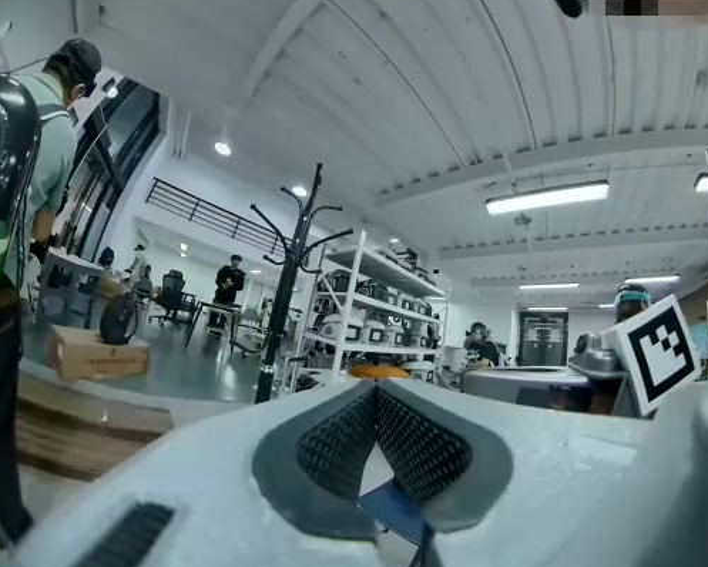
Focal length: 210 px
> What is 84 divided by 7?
84 divided by 7 is 12.
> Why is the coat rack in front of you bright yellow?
It isn't yellow; it's black.
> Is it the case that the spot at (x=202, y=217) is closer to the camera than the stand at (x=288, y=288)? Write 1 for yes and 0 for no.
0
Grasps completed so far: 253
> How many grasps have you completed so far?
253 grasps.
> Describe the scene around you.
You are in a large indoor workspace with a white ribbed ceiling and bright lights. Several people are around the room, some wearing headgear, and there are metal shelves full of equipment, desks and a cardboard box on the floor. Your dark, textured gripper fingers are in the foreground.
